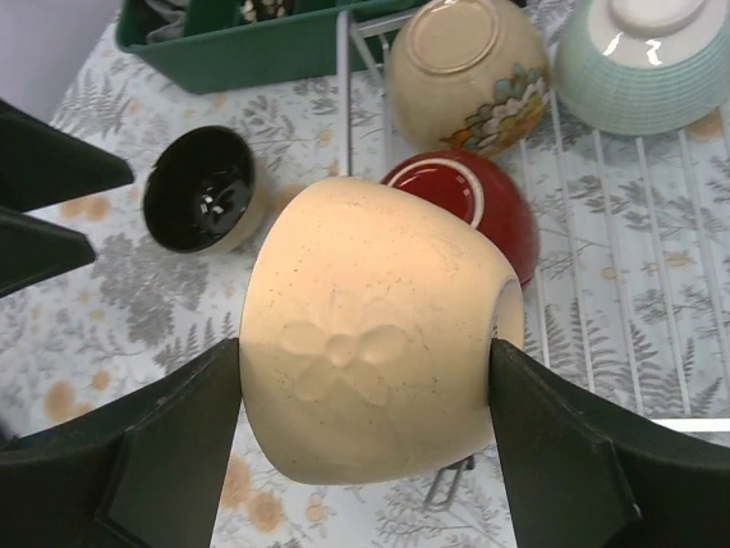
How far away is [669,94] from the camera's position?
0.937 ft

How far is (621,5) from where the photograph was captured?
279mm

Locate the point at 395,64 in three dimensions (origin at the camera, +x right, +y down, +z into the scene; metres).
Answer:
(0.020, -0.135, 0.326)

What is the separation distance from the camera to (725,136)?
335mm

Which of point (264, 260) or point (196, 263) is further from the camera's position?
point (196, 263)

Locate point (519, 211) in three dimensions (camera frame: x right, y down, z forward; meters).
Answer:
(0.088, -0.035, 0.285)

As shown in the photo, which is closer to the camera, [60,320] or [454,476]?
[454,476]

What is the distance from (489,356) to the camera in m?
0.142

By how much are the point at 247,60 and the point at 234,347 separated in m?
0.388

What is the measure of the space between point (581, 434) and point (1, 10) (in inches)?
28.88

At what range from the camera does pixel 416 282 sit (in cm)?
13.9

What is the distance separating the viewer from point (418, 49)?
0.315m

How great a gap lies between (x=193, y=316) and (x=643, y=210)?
1.234 feet

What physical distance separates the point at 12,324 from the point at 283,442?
54.1 cm

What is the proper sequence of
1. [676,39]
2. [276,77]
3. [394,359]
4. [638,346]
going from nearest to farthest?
1. [394,359]
2. [676,39]
3. [638,346]
4. [276,77]

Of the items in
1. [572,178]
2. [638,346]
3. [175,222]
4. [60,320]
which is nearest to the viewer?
[638,346]

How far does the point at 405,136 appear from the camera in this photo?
355 mm

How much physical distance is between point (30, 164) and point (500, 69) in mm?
271

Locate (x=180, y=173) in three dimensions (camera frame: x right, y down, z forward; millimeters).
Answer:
(-164, -89, 450)

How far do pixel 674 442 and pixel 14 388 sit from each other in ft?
2.013

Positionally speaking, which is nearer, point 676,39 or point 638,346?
point 676,39

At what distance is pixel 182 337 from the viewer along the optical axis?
0.457m

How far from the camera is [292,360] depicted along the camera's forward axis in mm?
137
